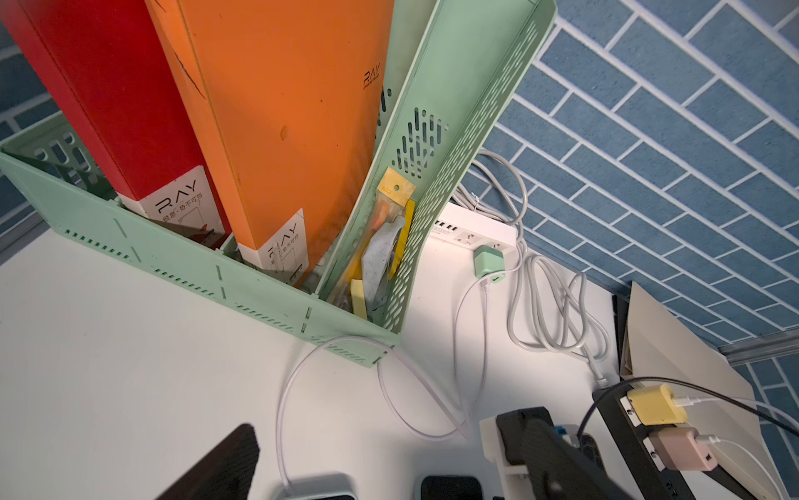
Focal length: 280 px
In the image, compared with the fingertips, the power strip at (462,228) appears higher.
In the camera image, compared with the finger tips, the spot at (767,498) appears lower.
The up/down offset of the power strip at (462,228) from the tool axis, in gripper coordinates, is 5.2 cm down.
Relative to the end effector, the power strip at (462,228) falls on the right.
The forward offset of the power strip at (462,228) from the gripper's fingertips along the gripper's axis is 33.6 cm.
